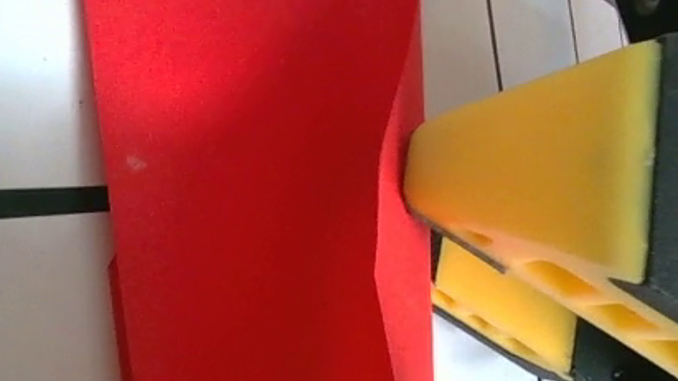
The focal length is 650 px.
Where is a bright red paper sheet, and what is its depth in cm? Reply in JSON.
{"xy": [256, 79], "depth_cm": 12.6}
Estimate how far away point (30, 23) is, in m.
0.09
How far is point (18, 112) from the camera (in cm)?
9.0
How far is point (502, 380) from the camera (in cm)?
20.7
